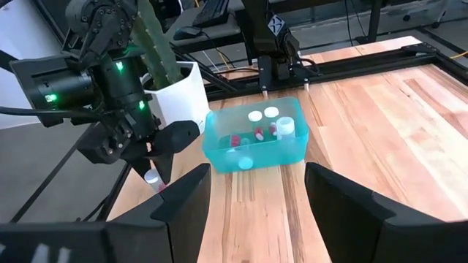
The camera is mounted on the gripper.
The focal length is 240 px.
Of the teal bin at (272, 152) and the cactus, the object located farther from the end-effector's fingertips is the cactus.
The side of the image the bottle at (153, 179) must move toward to reach the white cap at (256, 114) is the right.
In image terms, the vertical direction the cactus must move to reach the white cap at (256, 114) is down.
Sliding the white cap at (256, 114) over to the bottle would move it in the image in this vertical direction: down.
